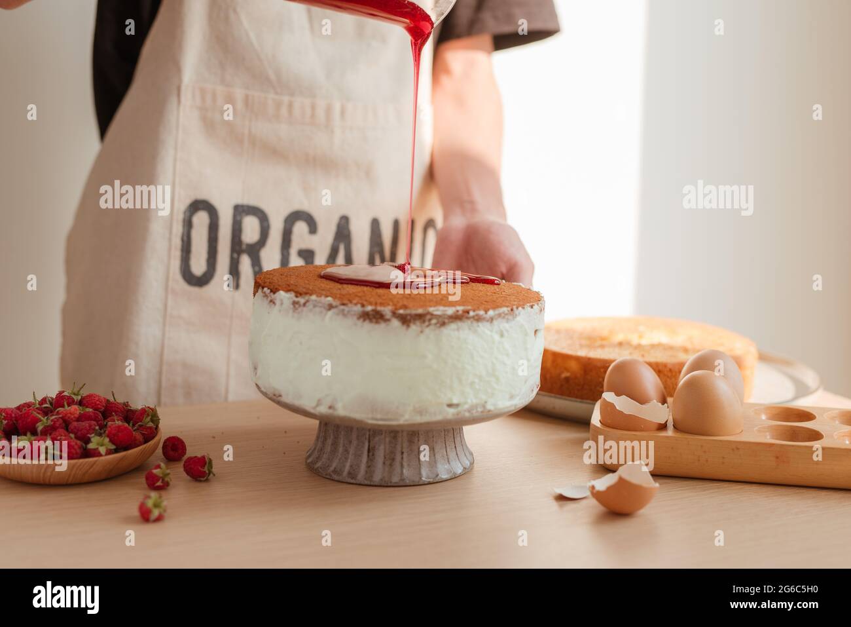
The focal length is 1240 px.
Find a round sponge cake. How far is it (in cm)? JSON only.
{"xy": [395, 348], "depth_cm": 73.0}
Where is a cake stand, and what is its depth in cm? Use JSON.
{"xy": [390, 447], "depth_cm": 79.2}
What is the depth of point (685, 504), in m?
0.77
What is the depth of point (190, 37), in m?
1.03
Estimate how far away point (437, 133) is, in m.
1.16
